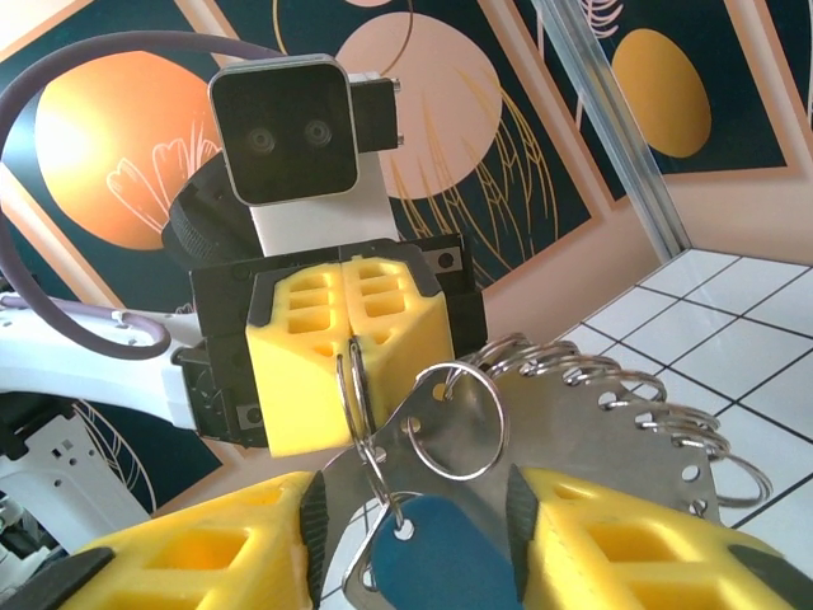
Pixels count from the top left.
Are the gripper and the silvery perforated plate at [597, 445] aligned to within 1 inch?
no

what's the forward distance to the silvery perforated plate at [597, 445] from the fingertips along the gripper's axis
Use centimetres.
2.0 centimetres along the approach axis.

